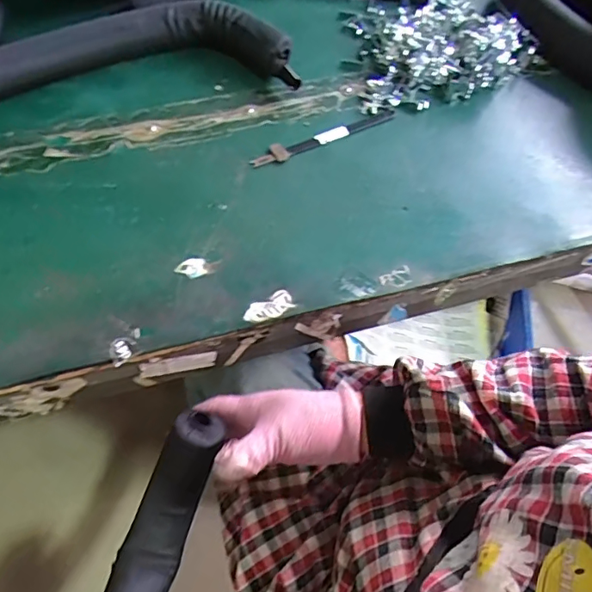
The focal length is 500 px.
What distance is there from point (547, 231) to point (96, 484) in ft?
3.13

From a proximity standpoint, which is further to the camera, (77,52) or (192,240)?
(77,52)

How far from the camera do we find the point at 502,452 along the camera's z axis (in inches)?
14.19

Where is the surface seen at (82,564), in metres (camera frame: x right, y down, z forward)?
(-0.408, 0.512, 0.953)

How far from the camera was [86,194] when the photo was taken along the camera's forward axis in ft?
1.60

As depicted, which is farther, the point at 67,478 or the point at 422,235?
the point at 67,478

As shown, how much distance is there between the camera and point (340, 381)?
1.736ft

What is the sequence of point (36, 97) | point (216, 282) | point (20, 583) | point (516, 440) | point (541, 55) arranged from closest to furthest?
point (516, 440) → point (216, 282) → point (36, 97) → point (541, 55) → point (20, 583)

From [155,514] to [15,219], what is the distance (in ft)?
0.98

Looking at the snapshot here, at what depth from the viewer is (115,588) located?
391 millimetres

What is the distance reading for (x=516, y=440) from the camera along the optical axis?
14.43 inches

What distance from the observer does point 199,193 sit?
0.49 meters

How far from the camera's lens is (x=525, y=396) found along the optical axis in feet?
1.21

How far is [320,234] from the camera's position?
1.551 ft

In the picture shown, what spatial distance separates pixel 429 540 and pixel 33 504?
958 millimetres

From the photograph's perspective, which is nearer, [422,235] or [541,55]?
[422,235]

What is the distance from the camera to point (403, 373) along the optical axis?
399 millimetres

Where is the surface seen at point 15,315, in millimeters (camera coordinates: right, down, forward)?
(-237, 16, 422)

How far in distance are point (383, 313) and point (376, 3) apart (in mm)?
431

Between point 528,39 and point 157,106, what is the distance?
46.2cm

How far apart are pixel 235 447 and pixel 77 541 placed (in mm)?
791

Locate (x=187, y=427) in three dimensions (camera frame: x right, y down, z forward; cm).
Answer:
(-8.8, 10.6, 40.4)

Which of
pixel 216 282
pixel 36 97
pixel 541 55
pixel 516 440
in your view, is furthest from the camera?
pixel 541 55
